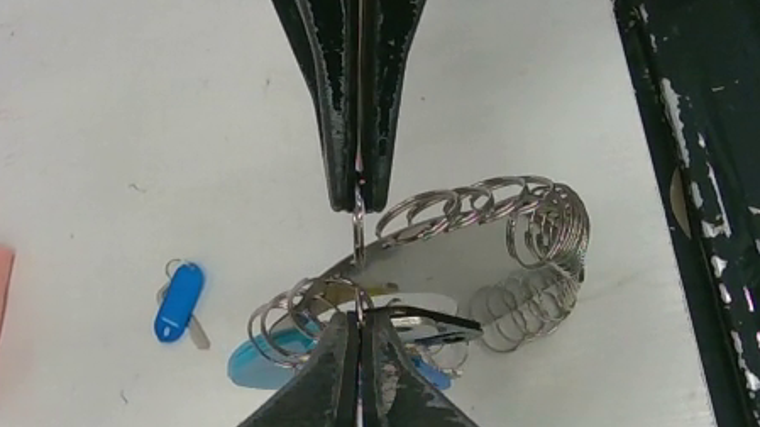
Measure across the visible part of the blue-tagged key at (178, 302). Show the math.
Actual span ≈ 4.0 cm
Edges: (176, 267), (181, 336)
Span in the image = √((181 - 176)² + (336 - 267)²) = 69 px
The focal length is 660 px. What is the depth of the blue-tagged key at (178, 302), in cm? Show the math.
Depth = focal length · actual span / span in the image = 660 · 4.0 / 69 = 38.3 cm
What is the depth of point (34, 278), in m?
0.444
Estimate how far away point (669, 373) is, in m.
0.276
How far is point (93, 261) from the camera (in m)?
0.427
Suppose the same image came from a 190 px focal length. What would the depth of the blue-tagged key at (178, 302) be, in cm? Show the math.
Depth = focal length · actual span / span in the image = 190 · 4.0 / 69 = 11.0 cm
